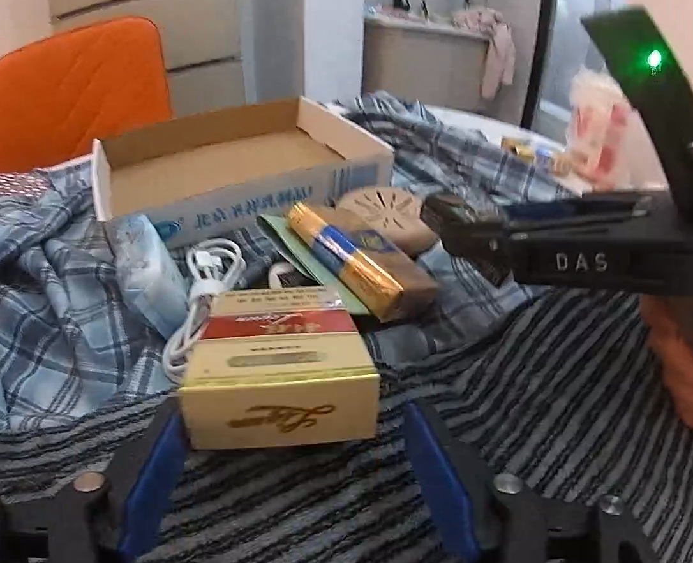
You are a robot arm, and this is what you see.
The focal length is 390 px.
farther from viewpoint the spot at (328, 211) vs the spot at (157, 355): The spot at (328, 211).
the spot at (113, 431) z-depth: 12.5 centimetres.
true distance the spot at (464, 118) to the spot at (328, 211): 44.3 centimetres.
distance camera to the spot at (272, 163): 37.1 centimetres.
viewer distance to the spot at (46, 310): 19.9 centimetres.
farther from lens, the spot at (268, 516) or the spot at (464, 118): The spot at (464, 118).
